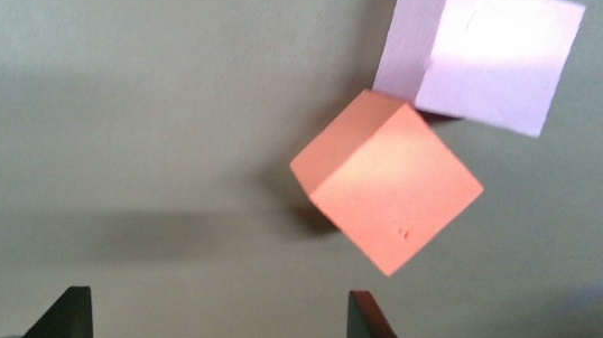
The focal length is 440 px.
<question>How much jaw opening does the laid orange block at (377,171) require? No need to be exact. Reply in plain English.</question>
<answer>The real-world width of the laid orange block at (377,171) is close to 8 cm.</answer>
<question>I need the actual distance from the pink cube at (476,49) to the laid orange block at (377,171), not the on-screen one. No need to be exact. Reply in plain English.</question>
<answer>A straight line from the pink cube at (476,49) to the laid orange block at (377,171) would be 7 cm long.</answer>
